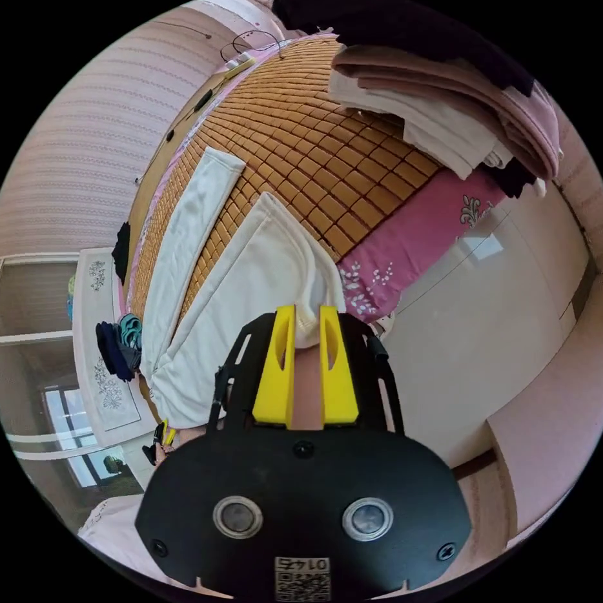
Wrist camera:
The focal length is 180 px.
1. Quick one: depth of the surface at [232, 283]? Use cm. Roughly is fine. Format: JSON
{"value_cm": 32}
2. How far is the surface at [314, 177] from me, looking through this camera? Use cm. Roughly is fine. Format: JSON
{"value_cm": 24}
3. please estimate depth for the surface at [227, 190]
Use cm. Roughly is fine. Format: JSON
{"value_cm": 34}
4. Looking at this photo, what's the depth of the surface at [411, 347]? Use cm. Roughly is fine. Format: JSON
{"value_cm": 65}
